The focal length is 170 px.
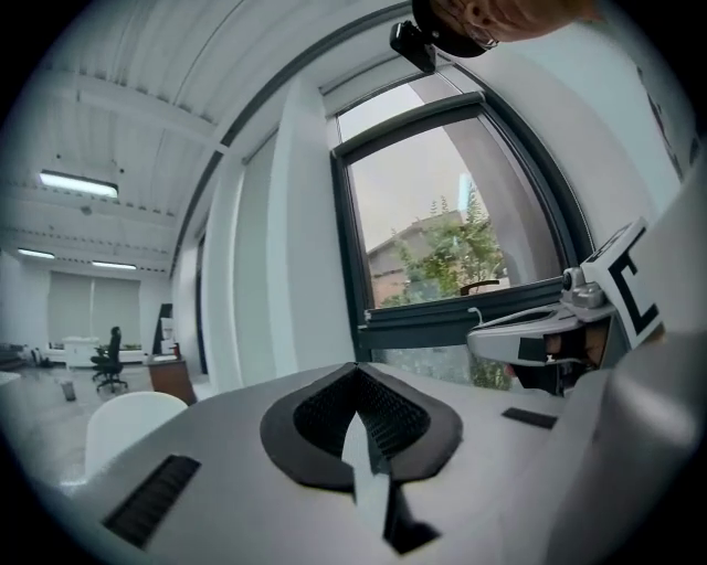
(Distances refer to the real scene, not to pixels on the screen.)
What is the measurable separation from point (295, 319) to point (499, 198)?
0.734 metres

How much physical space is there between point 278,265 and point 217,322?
0.907 m

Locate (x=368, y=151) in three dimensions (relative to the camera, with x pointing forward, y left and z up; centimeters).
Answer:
(65.7, -5.9, 60.6)

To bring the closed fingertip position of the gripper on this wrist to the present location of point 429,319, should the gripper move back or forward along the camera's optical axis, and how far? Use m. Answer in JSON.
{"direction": "forward", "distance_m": 0.356}

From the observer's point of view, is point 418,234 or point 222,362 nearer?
point 418,234

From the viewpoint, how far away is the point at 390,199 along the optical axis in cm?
63.3

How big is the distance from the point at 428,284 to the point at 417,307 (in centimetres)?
10.9

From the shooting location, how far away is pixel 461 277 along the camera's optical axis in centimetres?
49.2

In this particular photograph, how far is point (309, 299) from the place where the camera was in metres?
0.412

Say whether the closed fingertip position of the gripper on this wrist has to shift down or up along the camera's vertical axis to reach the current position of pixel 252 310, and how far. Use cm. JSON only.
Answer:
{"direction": "down", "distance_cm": 10.1}

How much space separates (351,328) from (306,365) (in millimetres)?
224

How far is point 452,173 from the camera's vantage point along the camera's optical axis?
1.683 ft

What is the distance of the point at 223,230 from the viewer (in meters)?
1.000

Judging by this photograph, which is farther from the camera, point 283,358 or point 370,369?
point 283,358

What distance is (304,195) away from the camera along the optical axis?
468mm

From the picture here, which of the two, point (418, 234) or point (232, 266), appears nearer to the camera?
point (418, 234)

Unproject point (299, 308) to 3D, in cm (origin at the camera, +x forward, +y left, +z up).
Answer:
(37.8, 13.1, -6.2)

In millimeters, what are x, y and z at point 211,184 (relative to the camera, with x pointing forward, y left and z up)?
(1332, 1577, 1070)

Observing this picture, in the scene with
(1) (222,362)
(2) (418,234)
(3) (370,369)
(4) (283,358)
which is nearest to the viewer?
(3) (370,369)

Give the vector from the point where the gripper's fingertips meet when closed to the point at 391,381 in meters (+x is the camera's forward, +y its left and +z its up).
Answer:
(-0.031, -0.011, 0.001)

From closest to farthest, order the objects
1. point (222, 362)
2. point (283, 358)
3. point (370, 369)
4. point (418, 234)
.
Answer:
point (370, 369)
point (283, 358)
point (418, 234)
point (222, 362)

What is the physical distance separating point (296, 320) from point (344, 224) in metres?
0.409

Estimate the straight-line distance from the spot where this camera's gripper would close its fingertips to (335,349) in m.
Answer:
0.375

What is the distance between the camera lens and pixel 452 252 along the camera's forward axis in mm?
511

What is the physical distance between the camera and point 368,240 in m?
0.668

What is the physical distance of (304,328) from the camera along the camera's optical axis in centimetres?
37.6

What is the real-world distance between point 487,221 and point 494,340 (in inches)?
21.02
